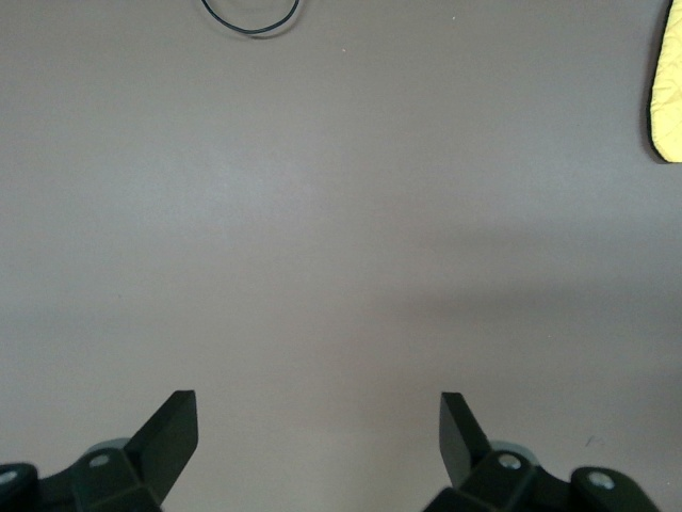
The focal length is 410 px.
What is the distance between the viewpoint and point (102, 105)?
1.952ft

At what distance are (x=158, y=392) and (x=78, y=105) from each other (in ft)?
1.47

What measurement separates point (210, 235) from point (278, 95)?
0.737ft

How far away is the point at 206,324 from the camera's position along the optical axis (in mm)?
629

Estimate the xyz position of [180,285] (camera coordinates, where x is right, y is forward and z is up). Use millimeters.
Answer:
(-248, 623, -37)

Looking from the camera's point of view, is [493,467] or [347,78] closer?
[493,467]

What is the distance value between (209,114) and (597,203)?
570mm

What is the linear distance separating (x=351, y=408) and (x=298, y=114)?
44.4cm

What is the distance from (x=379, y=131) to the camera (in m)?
0.58

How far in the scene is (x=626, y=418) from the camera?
0.62m

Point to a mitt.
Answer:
(669,85)

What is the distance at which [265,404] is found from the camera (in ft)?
2.10

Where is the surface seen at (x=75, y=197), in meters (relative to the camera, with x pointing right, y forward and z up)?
(-0.403, 0.613, 0.094)

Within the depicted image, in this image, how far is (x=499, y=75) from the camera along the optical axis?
57.0 centimetres

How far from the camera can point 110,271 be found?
62.5 centimetres

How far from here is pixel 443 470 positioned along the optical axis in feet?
2.11

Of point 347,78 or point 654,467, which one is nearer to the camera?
point 347,78
